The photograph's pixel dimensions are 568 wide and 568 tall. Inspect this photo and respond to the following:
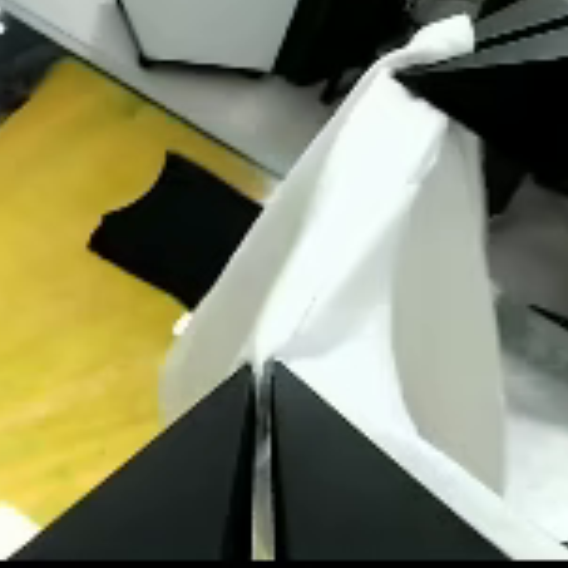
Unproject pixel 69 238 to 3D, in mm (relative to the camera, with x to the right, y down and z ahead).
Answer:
(-221, -47, 926)

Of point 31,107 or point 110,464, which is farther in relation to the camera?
point 31,107

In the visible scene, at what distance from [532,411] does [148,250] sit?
0.458 meters

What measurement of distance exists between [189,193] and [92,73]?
0.239 meters

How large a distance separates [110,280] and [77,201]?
115 millimetres

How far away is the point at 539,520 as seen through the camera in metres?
0.902

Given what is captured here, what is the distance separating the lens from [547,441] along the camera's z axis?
3.242 ft

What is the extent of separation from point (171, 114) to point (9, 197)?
28.2 centimetres

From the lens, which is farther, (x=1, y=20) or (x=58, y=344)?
(x=1, y=20)

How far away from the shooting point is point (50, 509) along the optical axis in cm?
72.0

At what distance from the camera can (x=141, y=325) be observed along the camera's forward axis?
884 mm

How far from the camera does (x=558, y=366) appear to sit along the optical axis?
1086 mm

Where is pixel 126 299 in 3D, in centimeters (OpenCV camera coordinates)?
(-15.8, 1.5, 89.9)

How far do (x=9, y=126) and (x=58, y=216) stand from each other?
147 millimetres

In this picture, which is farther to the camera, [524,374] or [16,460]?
[524,374]

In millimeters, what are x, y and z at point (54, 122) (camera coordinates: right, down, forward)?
(-268, -189, 1042)

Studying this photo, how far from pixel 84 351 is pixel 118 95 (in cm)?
41.6

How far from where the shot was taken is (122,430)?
79.5 cm

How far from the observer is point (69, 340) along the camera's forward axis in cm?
83.8

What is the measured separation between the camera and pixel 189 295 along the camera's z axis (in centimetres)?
92.9

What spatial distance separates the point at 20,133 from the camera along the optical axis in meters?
1.007
